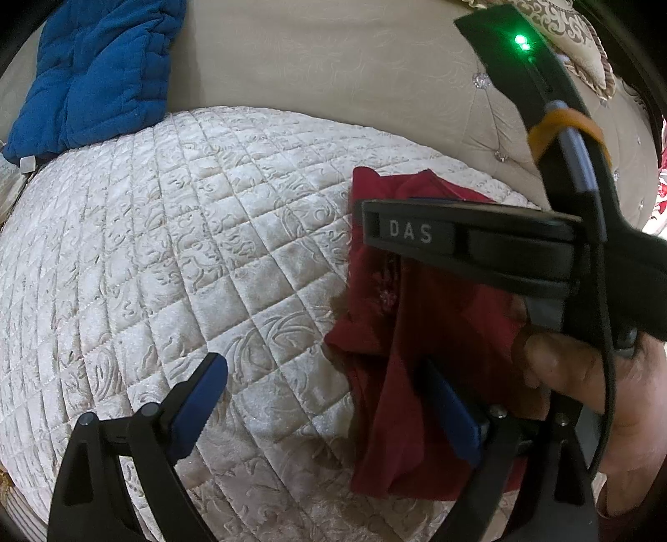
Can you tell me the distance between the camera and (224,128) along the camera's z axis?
25.6 cm

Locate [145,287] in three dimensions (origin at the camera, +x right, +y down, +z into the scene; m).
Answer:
(-0.123, 0.002, 0.146)

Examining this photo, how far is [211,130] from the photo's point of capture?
0.825ft

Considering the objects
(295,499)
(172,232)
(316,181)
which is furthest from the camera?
(316,181)

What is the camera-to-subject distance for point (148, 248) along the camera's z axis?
0.528 ft

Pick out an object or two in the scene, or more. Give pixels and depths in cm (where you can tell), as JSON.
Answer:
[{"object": "blue cushion", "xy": [96, 71]}, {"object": "sofa backrest", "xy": [334, 75], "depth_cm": 26.2}]

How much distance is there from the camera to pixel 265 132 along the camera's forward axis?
0.849 ft

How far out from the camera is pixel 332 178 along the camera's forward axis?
0.22 m

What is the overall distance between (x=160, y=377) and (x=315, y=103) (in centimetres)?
37.2

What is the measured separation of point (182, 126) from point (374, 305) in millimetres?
331

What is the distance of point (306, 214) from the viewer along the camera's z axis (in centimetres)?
19.7

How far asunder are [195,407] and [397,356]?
91mm

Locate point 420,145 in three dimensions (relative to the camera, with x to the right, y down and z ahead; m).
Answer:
(0.134, -0.192, 0.298)

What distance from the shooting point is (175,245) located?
0.17 m

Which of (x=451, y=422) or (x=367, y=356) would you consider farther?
(x=367, y=356)

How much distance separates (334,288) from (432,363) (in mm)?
83

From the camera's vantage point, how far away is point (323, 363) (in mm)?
142

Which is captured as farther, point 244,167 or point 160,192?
point 244,167
